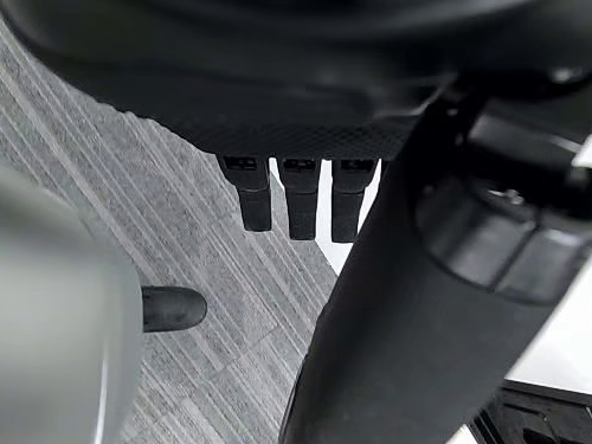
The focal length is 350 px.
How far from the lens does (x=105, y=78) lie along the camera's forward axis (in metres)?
0.057

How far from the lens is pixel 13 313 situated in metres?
0.117

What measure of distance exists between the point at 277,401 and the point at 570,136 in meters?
0.620

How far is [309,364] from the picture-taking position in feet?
0.191

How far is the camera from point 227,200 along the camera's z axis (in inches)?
24.70

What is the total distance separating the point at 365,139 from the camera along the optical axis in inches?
3.11

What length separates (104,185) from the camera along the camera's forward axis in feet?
1.871

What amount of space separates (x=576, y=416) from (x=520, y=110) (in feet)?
1.661

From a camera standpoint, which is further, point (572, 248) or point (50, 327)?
point (50, 327)

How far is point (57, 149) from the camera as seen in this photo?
0.561m

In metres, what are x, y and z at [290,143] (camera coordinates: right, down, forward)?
(-0.001, -0.018, 0.085)

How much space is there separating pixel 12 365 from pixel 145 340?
0.464 metres

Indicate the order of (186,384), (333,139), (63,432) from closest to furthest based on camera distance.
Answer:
(333,139) < (63,432) < (186,384)

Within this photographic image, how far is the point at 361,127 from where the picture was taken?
74mm

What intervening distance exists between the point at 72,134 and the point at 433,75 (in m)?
0.640

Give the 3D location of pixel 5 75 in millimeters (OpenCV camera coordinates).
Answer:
(-416, -208, 563)

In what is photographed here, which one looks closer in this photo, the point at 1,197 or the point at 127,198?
the point at 1,197

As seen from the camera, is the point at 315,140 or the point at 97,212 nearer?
the point at 315,140

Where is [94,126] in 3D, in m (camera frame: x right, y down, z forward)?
(-0.305, -0.143, 0.585)

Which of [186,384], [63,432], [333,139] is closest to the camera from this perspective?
[333,139]

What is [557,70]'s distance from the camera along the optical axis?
44 mm

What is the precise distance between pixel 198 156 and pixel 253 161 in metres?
0.538

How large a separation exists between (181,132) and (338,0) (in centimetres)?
5.2
